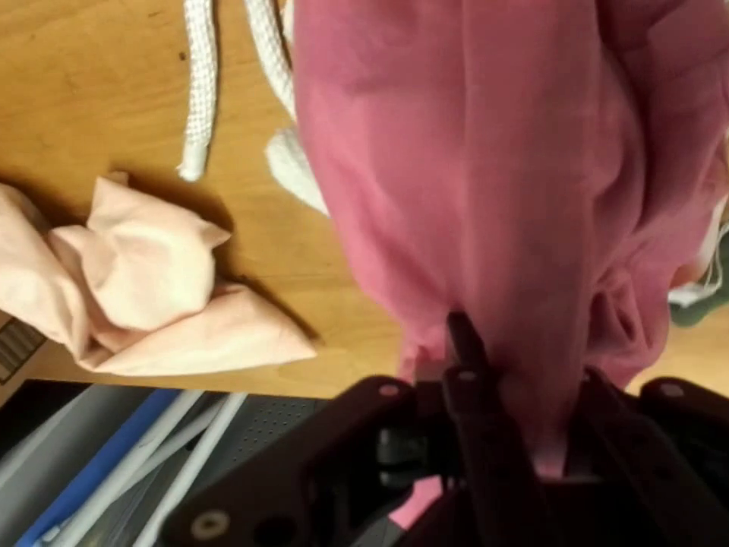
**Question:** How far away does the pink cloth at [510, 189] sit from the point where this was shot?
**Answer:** 12.6 cm.

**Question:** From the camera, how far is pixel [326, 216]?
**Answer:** 37.1 cm.

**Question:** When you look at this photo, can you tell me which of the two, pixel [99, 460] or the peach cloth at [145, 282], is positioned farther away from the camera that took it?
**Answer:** Pixel [99, 460].

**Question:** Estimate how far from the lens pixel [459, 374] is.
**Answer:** 12.8 cm.

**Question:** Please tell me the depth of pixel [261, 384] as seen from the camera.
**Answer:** 54.3 cm.

